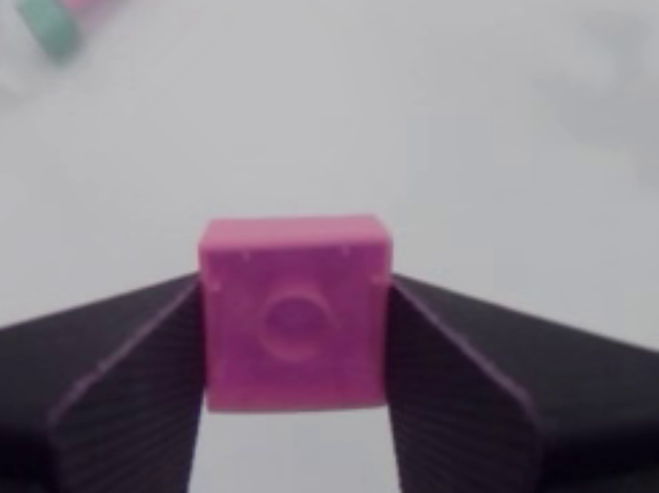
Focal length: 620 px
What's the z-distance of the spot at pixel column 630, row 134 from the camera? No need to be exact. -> ~29 cm.
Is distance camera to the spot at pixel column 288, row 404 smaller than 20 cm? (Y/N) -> Y.
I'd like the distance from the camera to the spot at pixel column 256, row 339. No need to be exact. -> ~10 cm.
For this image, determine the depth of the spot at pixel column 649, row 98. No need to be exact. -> ~30 cm.
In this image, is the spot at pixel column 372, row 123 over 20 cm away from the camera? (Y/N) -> Y.
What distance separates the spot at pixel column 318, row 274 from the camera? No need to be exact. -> ~10 cm.
